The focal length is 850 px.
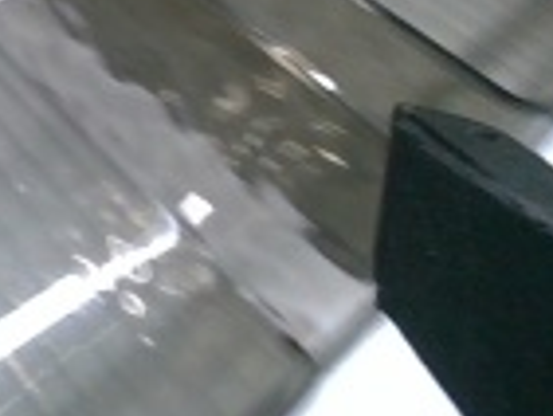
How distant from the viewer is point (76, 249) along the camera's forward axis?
0.721 feet

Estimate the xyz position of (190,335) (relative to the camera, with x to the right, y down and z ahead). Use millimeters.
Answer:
(-22, 32, 218)

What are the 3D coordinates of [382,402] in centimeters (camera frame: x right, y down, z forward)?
(2.4, 4.6, 22.6)

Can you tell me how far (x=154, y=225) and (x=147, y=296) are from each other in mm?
21

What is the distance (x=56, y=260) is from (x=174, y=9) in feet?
0.239

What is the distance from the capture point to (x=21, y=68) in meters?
0.245

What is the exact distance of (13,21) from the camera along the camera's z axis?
0.234 metres

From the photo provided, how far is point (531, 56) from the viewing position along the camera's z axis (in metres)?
0.311

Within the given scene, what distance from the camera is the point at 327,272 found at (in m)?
0.240

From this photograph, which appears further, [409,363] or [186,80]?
[409,363]

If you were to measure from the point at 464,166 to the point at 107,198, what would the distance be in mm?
153

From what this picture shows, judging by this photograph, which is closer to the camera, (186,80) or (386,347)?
(186,80)

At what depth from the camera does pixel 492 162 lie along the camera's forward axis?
92 mm

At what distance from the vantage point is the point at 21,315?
206 millimetres

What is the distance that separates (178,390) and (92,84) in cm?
8.2

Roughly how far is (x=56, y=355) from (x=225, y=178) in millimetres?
59

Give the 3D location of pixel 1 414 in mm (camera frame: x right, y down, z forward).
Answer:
(-62, 48, 192)

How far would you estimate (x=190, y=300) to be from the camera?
0.223 m

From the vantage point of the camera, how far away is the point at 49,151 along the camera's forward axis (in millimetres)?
233
